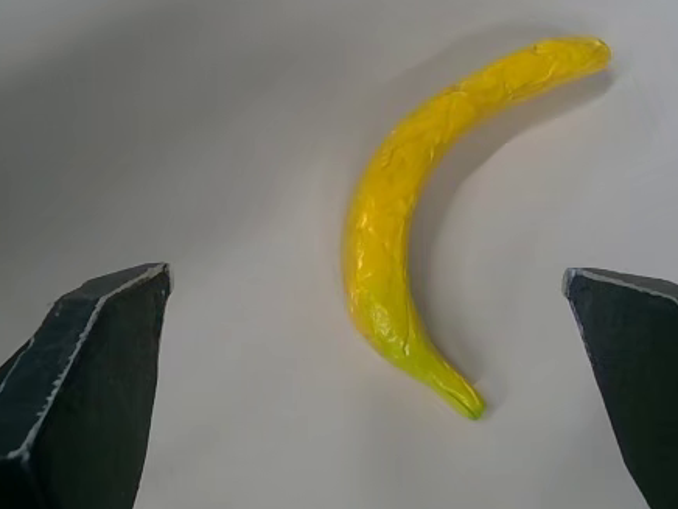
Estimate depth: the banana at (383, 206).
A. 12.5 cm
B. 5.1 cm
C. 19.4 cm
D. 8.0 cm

C

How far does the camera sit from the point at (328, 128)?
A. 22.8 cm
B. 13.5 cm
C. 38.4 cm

A

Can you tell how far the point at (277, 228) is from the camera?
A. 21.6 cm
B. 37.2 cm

A

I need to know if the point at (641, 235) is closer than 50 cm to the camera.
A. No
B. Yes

B

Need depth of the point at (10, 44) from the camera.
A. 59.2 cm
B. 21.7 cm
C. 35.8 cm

B

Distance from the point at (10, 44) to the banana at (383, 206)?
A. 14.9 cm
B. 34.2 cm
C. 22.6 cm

A

